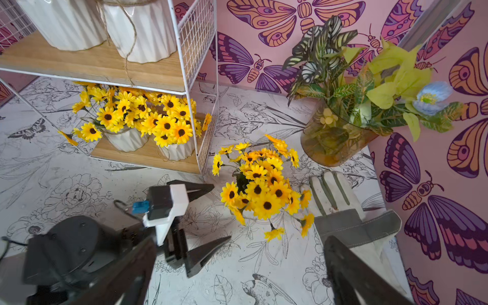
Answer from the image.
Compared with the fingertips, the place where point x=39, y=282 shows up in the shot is lower.
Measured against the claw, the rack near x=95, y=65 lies left.
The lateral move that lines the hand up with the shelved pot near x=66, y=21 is 0.244 m to the left.
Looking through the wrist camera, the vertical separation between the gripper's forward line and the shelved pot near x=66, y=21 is 0.131 m up.
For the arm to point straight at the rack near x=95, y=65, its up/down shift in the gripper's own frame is 0.079 m up.
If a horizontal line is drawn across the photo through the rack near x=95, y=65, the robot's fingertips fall below it.
